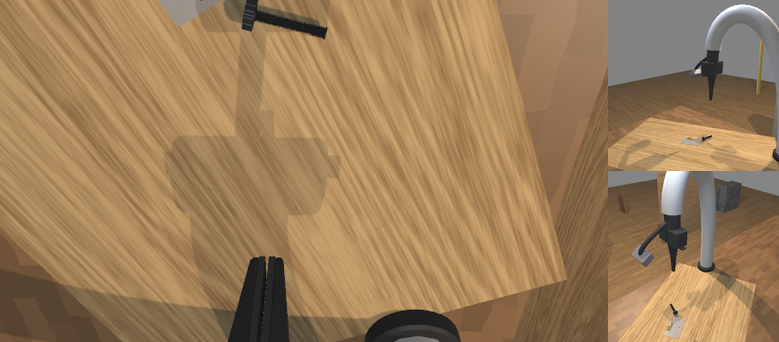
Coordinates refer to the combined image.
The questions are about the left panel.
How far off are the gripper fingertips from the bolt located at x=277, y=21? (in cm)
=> 18.7
